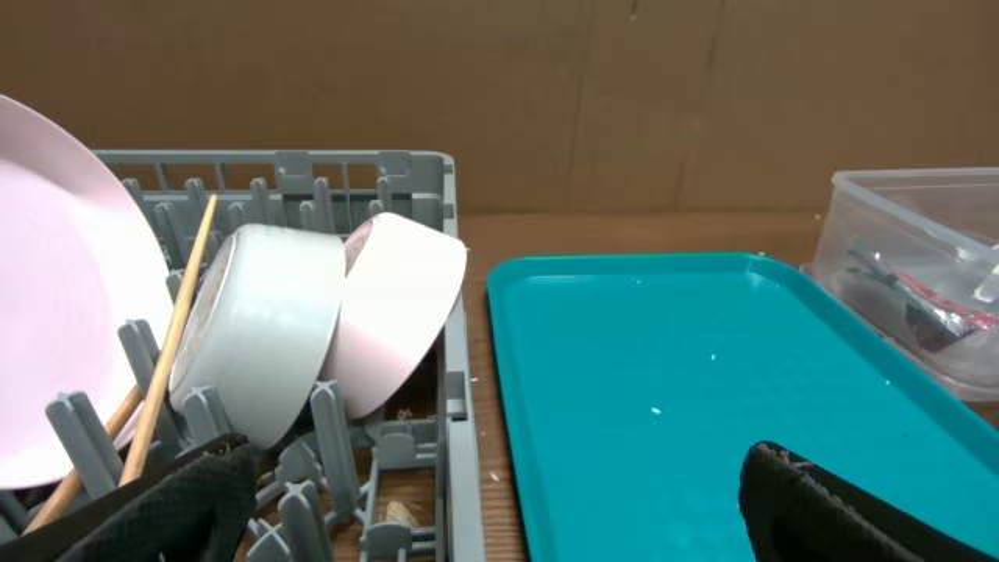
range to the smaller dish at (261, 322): 22.0cm
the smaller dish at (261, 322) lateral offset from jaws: 10.4cm to the left
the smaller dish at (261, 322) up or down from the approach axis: down
